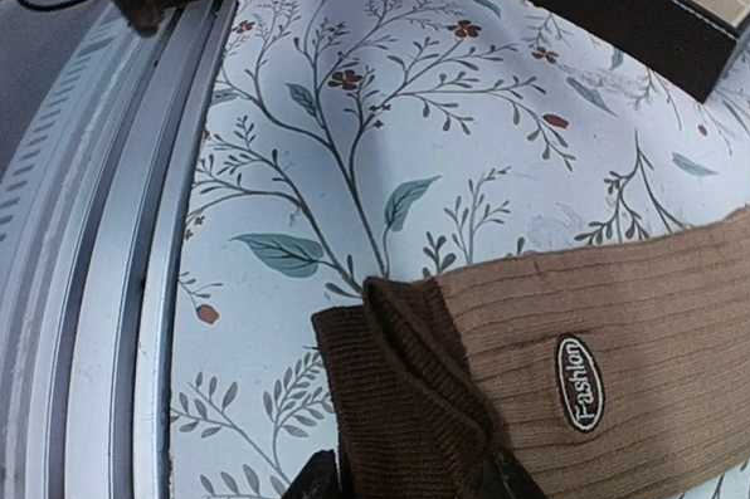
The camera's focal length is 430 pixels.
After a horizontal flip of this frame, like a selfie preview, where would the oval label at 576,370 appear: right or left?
left
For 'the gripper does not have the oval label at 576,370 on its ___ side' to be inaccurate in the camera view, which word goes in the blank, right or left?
right
